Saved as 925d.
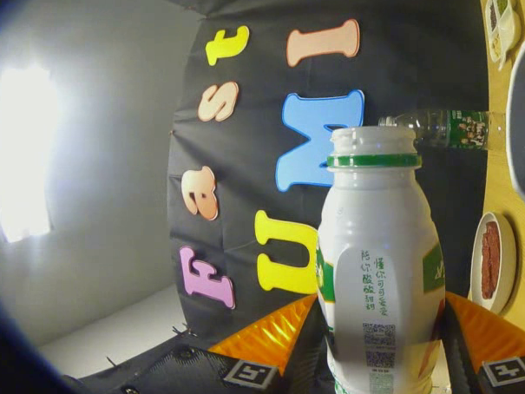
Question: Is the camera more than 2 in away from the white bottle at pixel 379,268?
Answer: yep

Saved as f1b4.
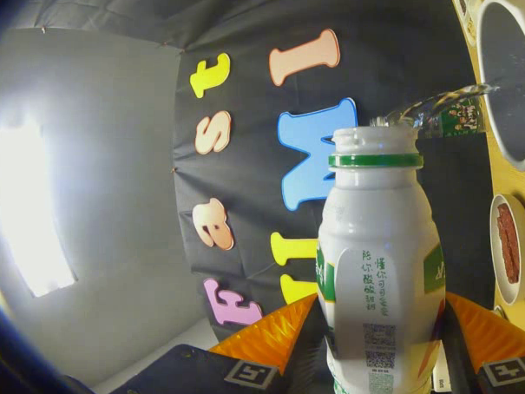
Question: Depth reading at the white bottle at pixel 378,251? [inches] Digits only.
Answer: 3.5

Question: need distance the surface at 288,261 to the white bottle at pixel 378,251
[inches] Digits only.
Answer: 34.7

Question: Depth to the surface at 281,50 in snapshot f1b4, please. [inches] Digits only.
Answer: 34.4

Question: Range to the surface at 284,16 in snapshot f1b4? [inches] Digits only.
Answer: 32.9

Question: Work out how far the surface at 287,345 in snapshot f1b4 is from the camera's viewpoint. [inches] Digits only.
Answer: 3.7

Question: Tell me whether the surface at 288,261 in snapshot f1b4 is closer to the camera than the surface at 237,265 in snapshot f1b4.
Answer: yep

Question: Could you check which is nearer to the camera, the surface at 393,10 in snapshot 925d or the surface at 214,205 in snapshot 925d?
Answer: surface at 393,10 in snapshot 925d

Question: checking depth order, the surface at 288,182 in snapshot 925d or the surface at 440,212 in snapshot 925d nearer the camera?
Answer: surface at 440,212 in snapshot 925d

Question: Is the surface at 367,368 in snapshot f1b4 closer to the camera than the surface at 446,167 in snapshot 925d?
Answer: yep

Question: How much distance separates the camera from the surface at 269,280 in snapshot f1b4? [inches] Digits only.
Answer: 39.5

